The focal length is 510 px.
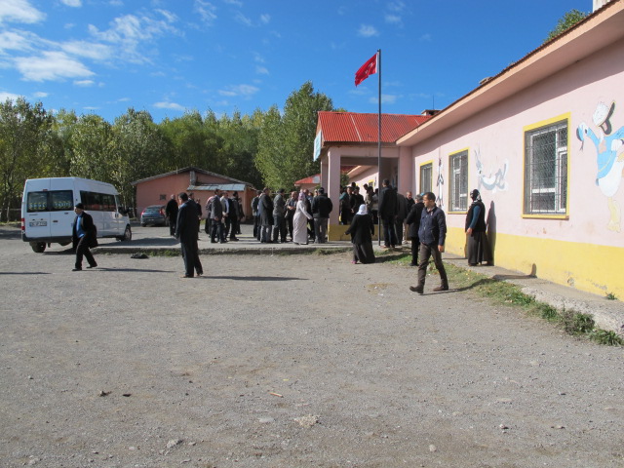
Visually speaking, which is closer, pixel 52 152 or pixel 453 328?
pixel 453 328

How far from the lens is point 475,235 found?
34.5ft

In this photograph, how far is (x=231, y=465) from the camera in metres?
3.00

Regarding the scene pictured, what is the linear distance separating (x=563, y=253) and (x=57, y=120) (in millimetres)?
68525

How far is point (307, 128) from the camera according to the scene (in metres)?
46.4

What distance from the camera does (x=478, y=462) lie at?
120 inches

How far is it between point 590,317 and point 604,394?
212cm

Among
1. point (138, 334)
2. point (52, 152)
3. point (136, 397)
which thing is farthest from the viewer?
point (52, 152)

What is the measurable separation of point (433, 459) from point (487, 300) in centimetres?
520

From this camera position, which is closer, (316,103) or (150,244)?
(150,244)

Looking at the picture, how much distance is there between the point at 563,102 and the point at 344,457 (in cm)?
745

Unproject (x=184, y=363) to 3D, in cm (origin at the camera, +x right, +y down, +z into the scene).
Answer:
(-124, 126, 498)

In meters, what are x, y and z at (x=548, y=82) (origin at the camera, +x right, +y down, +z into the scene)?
(4.10, -2.63, 8.82)

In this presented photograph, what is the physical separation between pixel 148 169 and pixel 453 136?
45349 mm

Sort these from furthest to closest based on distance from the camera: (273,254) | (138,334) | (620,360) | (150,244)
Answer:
(150,244), (273,254), (138,334), (620,360)

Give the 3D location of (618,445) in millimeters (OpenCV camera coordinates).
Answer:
(1959, 1348, 3250)

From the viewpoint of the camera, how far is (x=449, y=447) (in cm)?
325

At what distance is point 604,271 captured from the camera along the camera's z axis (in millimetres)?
7035

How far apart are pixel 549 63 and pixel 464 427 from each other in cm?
665

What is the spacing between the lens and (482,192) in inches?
451

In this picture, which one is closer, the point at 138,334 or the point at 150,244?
the point at 138,334

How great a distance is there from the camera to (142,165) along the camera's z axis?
2066 inches

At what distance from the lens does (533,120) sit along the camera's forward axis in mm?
9281
